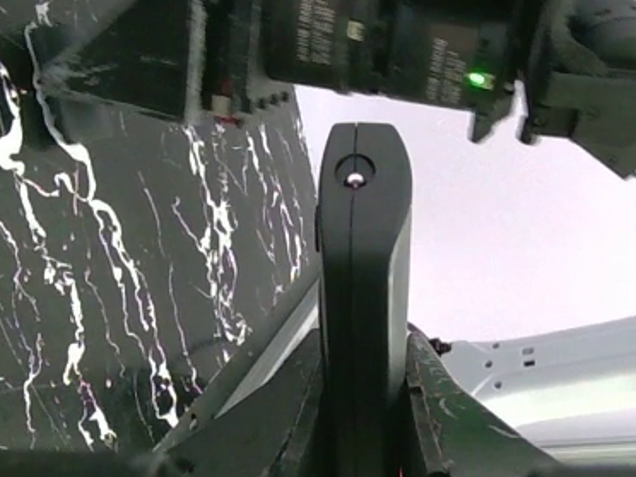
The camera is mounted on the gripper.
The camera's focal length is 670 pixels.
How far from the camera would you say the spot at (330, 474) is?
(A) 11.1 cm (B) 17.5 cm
A
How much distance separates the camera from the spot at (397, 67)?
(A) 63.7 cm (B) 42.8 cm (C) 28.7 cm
C
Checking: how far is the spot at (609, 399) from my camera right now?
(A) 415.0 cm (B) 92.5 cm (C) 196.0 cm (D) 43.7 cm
D
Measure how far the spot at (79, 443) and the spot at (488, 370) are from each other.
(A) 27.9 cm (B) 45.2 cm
A
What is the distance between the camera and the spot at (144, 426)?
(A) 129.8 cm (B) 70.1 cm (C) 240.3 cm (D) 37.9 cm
D
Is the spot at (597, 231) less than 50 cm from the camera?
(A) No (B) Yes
A
